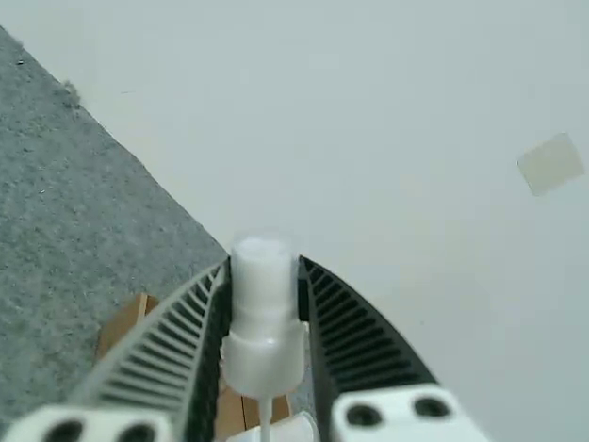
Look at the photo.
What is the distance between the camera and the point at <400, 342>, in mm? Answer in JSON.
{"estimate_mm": 94}
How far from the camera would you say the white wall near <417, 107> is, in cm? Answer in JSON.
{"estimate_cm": 55}
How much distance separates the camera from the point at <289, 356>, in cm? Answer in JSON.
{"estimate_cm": 13}
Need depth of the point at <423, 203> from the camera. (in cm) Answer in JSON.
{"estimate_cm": 60}
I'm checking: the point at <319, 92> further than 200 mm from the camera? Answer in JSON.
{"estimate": true}
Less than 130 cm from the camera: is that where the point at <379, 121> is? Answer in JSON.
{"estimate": true}
